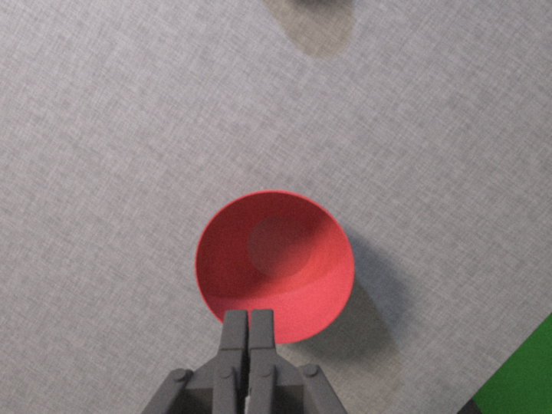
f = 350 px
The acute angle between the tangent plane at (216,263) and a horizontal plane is 65°.
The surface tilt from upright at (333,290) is 21°.
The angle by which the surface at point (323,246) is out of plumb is 39°.
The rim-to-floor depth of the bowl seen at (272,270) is 5.5 centimeters.
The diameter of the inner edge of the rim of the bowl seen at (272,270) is 10.5 centimeters.
